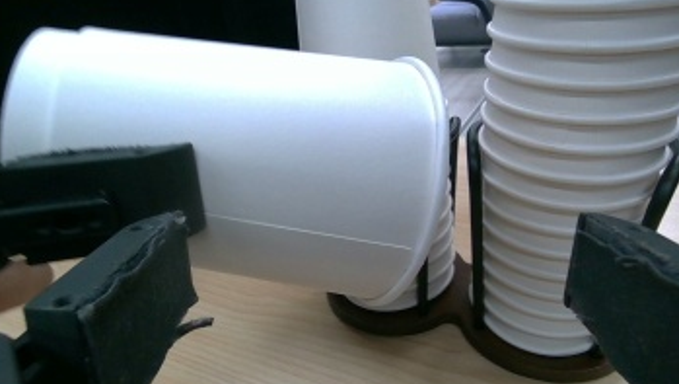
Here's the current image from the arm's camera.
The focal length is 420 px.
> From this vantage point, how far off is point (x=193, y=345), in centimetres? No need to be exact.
30 centimetres
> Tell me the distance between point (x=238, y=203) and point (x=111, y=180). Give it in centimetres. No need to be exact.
3 centimetres
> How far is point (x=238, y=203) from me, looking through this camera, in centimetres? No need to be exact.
11 centimetres
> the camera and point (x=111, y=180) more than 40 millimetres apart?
yes
